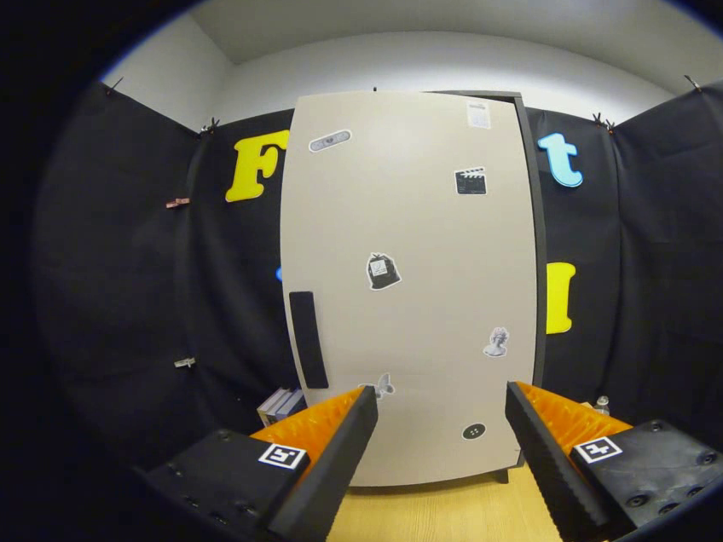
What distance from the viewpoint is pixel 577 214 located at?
2.930ft

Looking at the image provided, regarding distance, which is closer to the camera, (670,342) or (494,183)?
(494,183)

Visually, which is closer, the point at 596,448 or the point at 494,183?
the point at 596,448

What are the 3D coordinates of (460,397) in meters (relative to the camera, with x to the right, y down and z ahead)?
(0.123, 0.199, 0.325)

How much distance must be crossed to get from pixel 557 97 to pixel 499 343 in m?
1.526

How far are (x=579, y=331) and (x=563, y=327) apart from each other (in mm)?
89

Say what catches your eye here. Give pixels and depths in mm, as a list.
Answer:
- square black-and-white coded marker (283,454): 74 mm
- tall beige shoe cabinet door (411,285): 323 mm

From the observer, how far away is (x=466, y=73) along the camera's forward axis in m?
0.978

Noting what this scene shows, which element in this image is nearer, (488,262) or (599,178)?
(488,262)

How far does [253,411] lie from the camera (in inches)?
39.23

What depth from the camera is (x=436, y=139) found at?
31.4cm

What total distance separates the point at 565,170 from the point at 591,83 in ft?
2.781

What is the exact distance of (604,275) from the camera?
865mm

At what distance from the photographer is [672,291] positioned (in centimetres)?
55.1

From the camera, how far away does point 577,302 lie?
898 millimetres

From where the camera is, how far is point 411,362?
32.4 centimetres

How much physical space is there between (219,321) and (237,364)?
202mm

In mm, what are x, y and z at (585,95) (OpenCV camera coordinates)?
(1130, -1168, 869)
